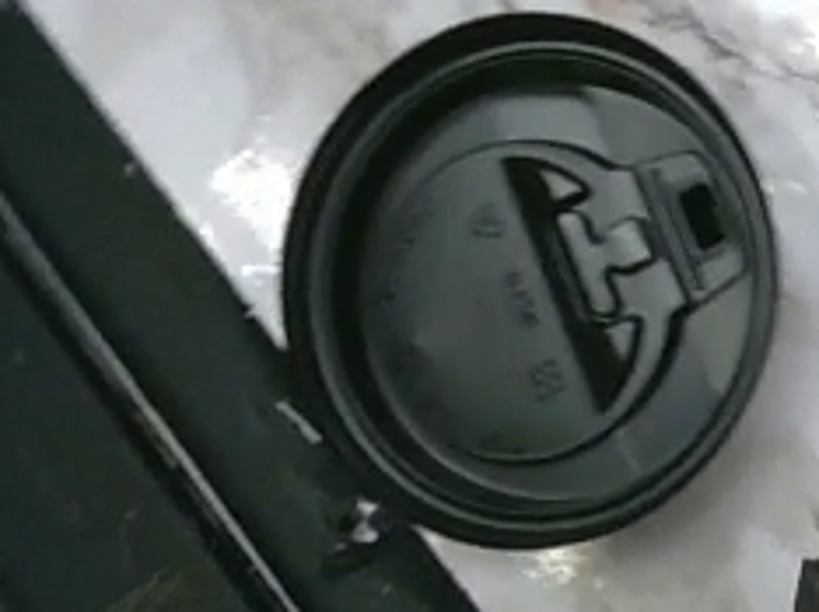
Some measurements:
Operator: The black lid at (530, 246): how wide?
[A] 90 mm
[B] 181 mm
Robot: [A]
